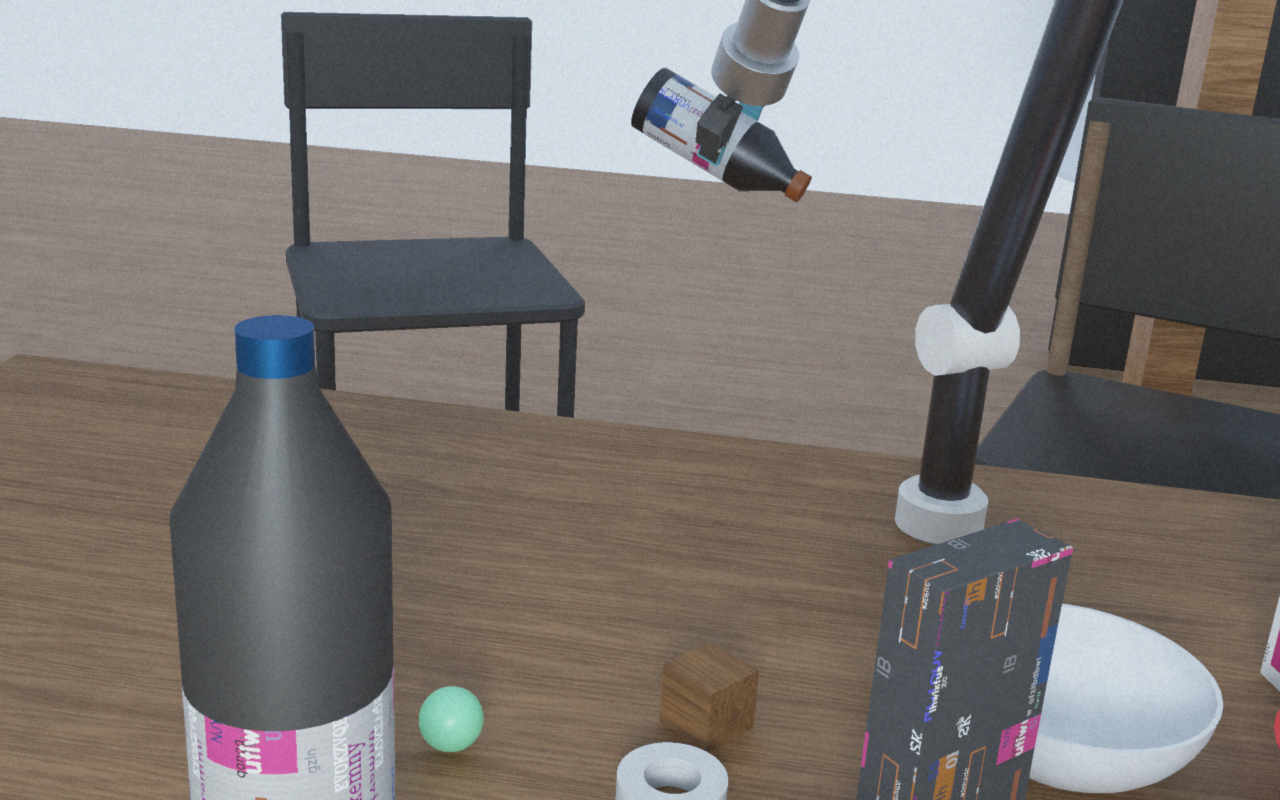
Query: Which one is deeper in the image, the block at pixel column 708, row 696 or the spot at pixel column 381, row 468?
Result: spot at pixel column 381, row 468
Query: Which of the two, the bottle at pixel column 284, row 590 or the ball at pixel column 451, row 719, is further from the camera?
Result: ball
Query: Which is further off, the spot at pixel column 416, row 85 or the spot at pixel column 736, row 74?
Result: spot at pixel column 416, row 85
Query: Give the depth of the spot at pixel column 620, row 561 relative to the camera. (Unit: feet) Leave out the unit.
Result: 3.4
